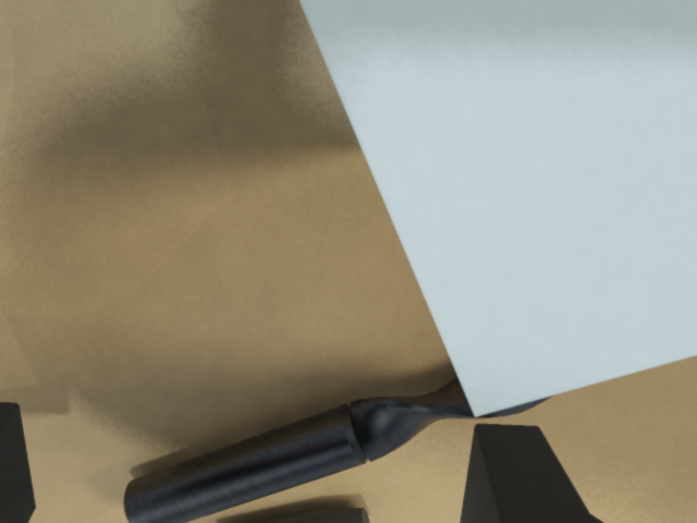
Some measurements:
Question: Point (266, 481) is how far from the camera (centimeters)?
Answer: about 12.5 cm

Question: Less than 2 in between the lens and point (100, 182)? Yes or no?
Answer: no

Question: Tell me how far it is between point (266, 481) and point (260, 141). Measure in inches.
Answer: about 2.3 in

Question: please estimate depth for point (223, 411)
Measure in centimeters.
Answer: about 13.0 cm

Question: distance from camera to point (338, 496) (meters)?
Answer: about 0.143 m

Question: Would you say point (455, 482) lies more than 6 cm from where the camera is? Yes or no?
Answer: yes

